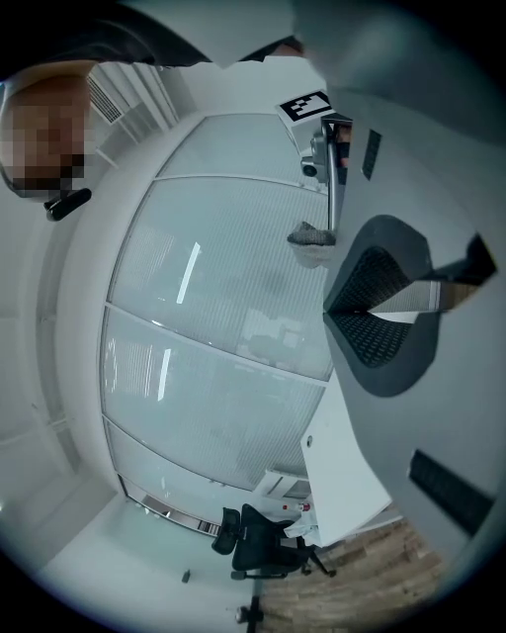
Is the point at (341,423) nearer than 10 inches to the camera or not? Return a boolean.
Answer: False
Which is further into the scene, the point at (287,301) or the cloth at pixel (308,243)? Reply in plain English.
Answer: The more distant is the point at (287,301).
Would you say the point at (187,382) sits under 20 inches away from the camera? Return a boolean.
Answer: False
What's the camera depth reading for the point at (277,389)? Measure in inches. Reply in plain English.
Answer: 28.7 inches or so.
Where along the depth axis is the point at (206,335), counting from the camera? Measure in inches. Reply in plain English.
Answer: It's roughly 30.5 inches from the lens.
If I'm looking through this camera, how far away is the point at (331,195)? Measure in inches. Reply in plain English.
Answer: I'd estimate 4.0 inches.
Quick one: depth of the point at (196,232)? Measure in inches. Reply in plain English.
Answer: Roughly 31.4 inches.
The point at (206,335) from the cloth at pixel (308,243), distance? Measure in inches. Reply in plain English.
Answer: Best guess: 29.4 inches.
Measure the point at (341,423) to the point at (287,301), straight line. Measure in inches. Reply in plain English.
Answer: Somewhere around 23.5 inches.
